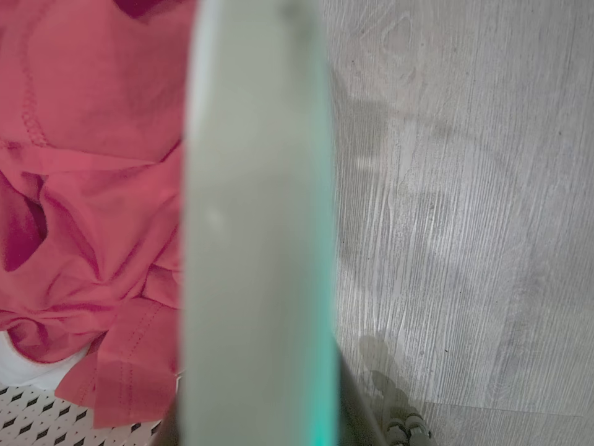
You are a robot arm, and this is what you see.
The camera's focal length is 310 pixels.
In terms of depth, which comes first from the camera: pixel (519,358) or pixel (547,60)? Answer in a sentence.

From the camera's viewpoint, the closer of pixel (519,358) and pixel (547,60) is pixel (547,60).

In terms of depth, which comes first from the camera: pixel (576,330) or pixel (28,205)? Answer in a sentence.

From the camera's viewpoint, the closer of pixel (576,330) and pixel (28,205) is pixel (28,205).

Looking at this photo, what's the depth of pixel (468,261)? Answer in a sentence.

Pixel (468,261) lies at roughly 33.3 centimetres from the camera.

